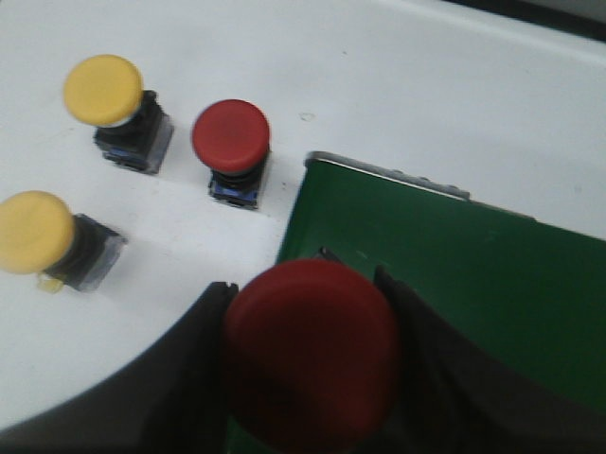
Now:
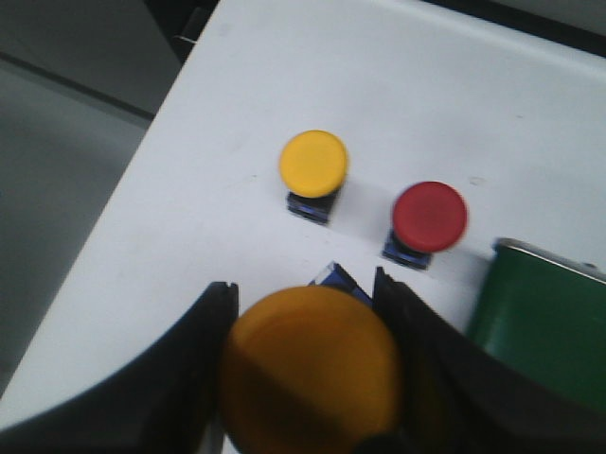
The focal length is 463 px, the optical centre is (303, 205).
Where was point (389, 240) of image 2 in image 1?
[212, 176]
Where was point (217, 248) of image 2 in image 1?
hidden
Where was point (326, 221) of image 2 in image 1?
[147, 167]
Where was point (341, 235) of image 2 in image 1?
[170, 183]
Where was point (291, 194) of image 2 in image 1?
[96, 134]
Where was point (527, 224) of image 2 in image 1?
[357, 154]
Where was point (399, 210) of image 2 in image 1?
[197, 131]
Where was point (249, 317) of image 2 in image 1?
on the gripper
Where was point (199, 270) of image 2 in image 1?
hidden
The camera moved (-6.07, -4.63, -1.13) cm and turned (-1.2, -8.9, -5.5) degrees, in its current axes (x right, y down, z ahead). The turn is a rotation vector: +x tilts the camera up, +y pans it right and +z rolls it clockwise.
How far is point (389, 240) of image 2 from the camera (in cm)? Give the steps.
Same point in image 1: (212, 176)
Lens distortion: small
Without the rotation = (212, 176) rotated by (1.2, 8.9, 5.5) degrees = (288, 162)
Parallax in x = 288 - 389 = -101 px
Pixels from centre = 288 - 303 = -15 px
Depth = (focal length * move right - pixels from centre * move ahead) / parallax = (463 * (-6.07) - (-15) * (-1.13)) / (-101) = (-2810.41 - 16.95) / (-101) = -2827.36 / (-101) = 28.0 cm
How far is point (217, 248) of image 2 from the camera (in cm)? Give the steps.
Same point in image 1: hidden, so can't triangulate
Estimated depth ≈ 31.7 cm
